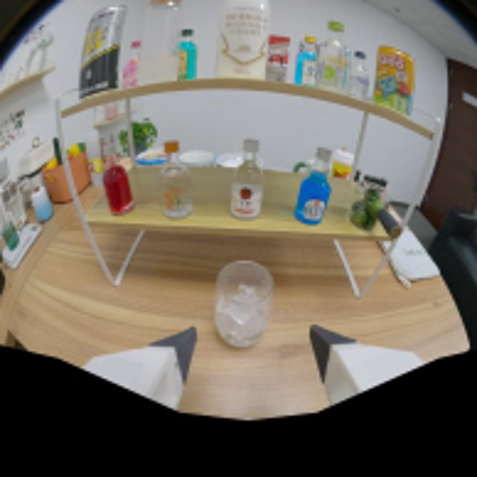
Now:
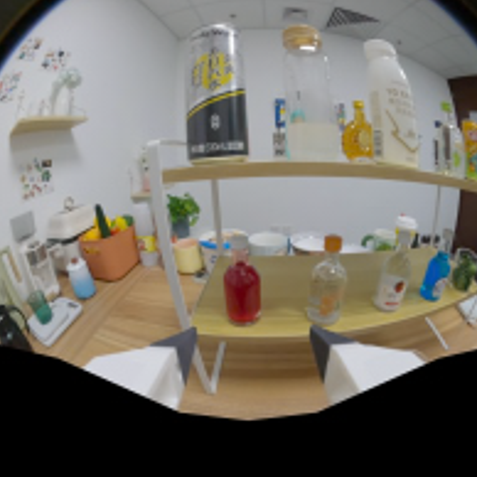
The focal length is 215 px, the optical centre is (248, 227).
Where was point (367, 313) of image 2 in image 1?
[220, 216]
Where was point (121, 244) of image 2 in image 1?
[74, 169]
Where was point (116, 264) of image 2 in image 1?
[70, 186]
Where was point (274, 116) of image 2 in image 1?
hidden
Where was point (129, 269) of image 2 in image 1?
[80, 190]
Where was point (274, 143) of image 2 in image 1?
hidden
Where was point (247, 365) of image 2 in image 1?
[149, 263]
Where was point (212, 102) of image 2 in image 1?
[90, 62]
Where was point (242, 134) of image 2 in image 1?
[110, 75]
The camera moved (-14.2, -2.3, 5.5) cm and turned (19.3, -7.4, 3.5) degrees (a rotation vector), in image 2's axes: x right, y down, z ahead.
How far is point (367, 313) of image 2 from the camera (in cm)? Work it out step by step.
In image 1: (220, 216)
Lens distortion: too large to triangulate
Estimated depth ≈ 21.5 cm
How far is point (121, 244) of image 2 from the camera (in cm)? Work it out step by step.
In image 1: (74, 169)
Lens distortion: too large to triangulate
Estimated depth ≈ 59.2 cm
